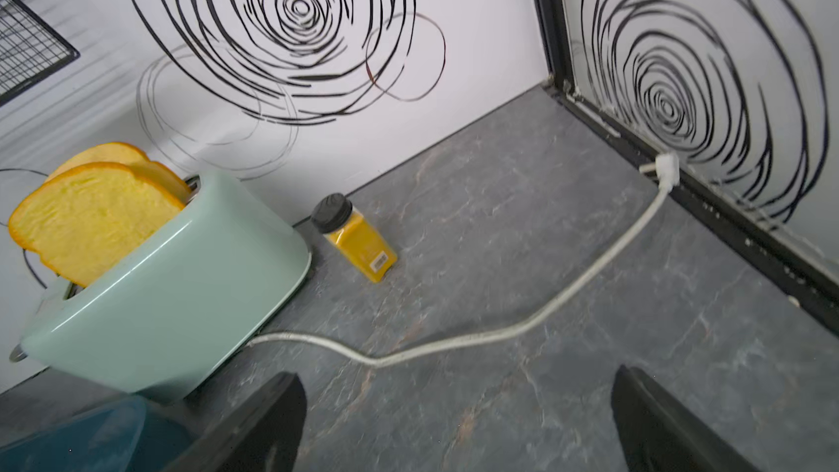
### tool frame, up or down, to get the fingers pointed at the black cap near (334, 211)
down

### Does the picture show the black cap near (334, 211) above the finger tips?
yes

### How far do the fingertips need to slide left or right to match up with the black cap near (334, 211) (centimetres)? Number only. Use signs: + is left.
12.9

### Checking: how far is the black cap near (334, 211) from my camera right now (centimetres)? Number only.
34.0

